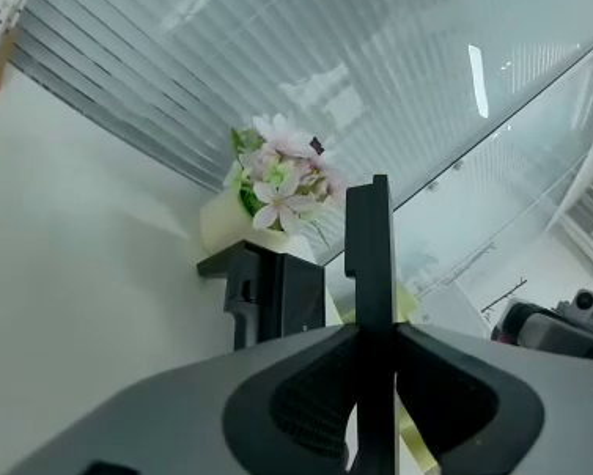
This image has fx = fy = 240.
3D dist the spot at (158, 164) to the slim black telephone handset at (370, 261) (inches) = 13.8
